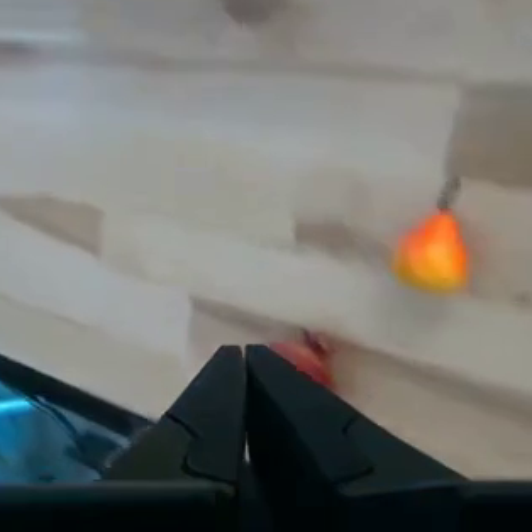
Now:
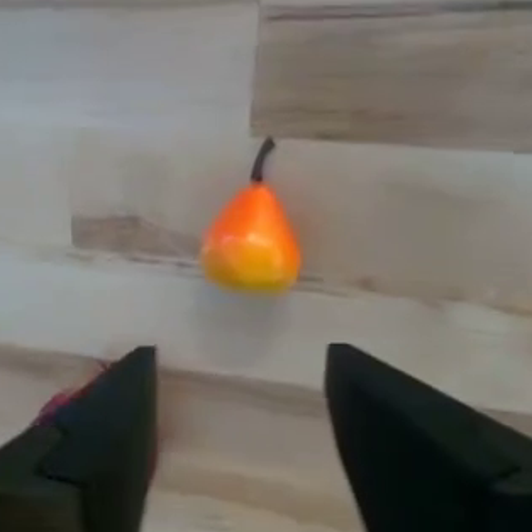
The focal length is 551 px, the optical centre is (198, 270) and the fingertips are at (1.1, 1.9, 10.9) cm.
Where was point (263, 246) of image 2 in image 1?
[442, 258]
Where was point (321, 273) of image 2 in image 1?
[485, 286]
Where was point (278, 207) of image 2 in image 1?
[457, 231]
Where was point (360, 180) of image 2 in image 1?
[528, 218]
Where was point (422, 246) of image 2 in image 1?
out of view
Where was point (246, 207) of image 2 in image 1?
[431, 228]
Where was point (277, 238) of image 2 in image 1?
[453, 254]
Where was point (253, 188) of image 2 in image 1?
[439, 215]
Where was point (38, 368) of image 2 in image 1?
[252, 325]
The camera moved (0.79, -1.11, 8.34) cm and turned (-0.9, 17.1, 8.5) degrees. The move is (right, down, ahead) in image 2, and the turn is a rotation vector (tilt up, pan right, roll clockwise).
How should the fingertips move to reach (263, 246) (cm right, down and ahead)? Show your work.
Same point in image 1: (442, 258)
Lens distortion: small
Corrected for the turn = (442, 258) rotated by (0.9, -17.1, -8.5) degrees = (260, 229)
Parallax in y = 229 - 246 = -17 px
Pixels from centre = 229 - 270 = -41 px
Depth = (focal length * move down - pixels from centre * move ahead) / parallax = (551 * (-1.11) - (-41) * 8.34) / (-17) = (-611.61 - (-341.94)) / (-17) = -269.67 / (-17) = 15.9 cm
Right of the camera = (x - centre x) * depth / focal length = (263 - 198) * 15.9 / 551 = 1.9 cm
Down from the camera = (y - centre y) * depth / focal length = (246 - 270) * 15.9 / 551 = -0.7 cm
Offset = (right, down, depth) - fingertips = (1.9, -0.7, 15.9) - (1.1, 1.9, 10.9) = (0.8, -2.6, 5.0) cm
Between the fingers? no
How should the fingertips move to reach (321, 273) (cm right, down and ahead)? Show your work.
Same point in image 1: (485, 286)
Lens distortion: small, but there's too little parallax to triangulate reliably
Depth by eye: about 19.0 cm
Right of the camera = (x - centre x) * depth / focal length = (321 - 198) * 19.0 / 551 = 4.2 cm
Down from the camera = (y - centre y) * depth / focal length = (273 - 270) * 19.0 / 551 = 0.1 cm
Offset = (right, down, depth) - fingertips = (4.2, 0.1, 19.0) - (1.1, 1.9, 10.9) = (3.1, -1.8, 8.1) cm
Between the fingers? no
